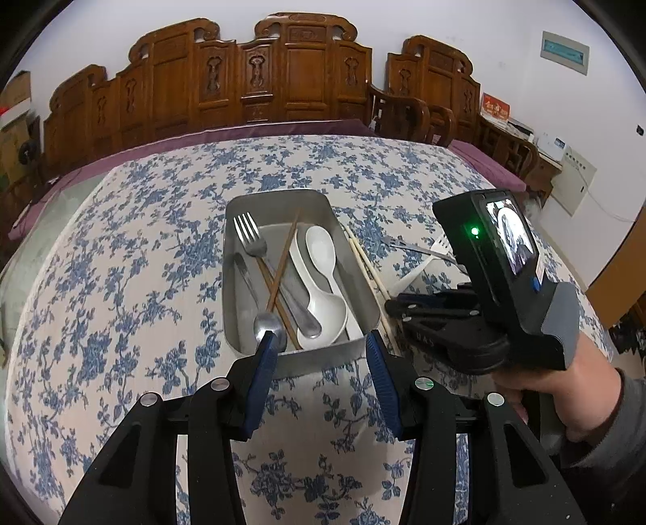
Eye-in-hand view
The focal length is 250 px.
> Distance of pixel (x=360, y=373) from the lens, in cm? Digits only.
21.1
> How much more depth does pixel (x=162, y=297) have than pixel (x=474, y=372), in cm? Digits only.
12.7
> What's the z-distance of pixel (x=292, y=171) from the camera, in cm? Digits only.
45.2
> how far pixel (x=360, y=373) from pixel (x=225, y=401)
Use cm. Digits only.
16.4
